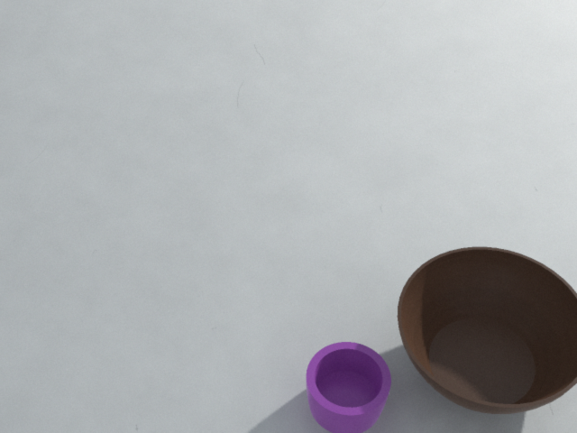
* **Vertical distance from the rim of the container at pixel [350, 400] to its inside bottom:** 2.0 cm
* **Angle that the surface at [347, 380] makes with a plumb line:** 90 deg
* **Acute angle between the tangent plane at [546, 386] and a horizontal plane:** 58 deg
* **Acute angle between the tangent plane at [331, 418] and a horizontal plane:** 86 deg
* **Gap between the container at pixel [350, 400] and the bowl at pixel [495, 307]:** 1.3 cm
